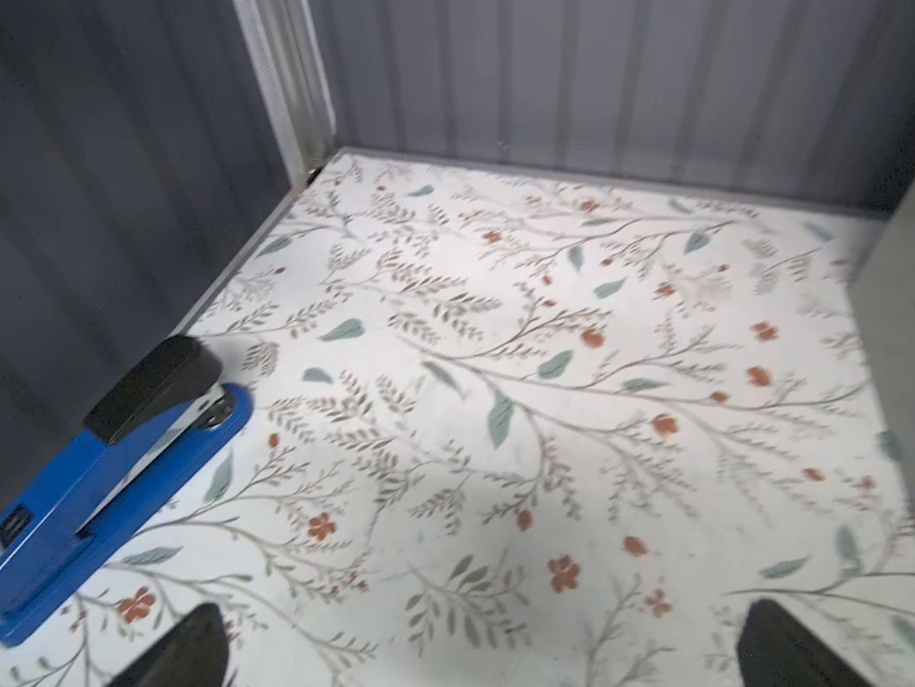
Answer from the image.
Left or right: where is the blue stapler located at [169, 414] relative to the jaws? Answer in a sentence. In the photo, the blue stapler is found to the left of the gripper.
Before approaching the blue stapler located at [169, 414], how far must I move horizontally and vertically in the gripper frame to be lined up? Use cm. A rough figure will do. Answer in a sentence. To center the blue stapler located at [169, 414] on the tool axis, the gripper moves 16 centimetres to the left and 7 centimetres down.
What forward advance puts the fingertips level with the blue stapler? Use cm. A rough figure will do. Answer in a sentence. Ignoring sideways offset, the blue stapler is ahead of the fingertips along the approach axis by 17 centimetres.
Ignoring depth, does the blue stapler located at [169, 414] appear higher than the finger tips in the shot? Yes.
